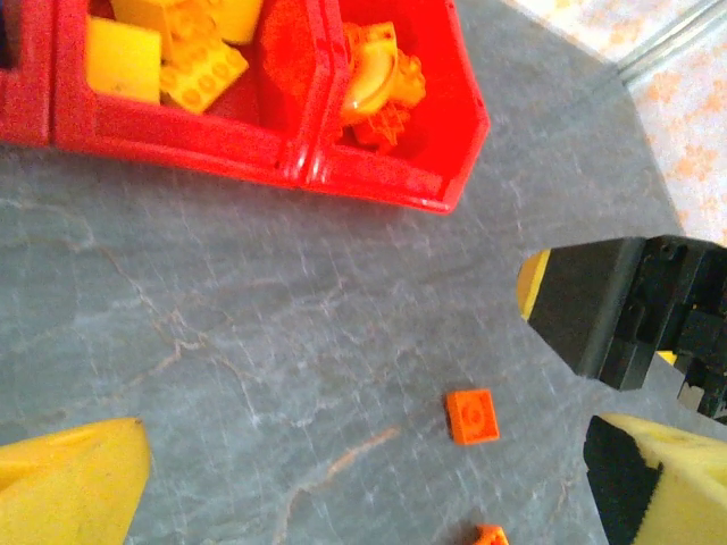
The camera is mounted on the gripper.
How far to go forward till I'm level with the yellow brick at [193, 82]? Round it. ~9 inches
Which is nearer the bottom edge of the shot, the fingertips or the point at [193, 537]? the point at [193, 537]
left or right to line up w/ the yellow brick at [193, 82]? left
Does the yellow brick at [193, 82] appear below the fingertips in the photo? no
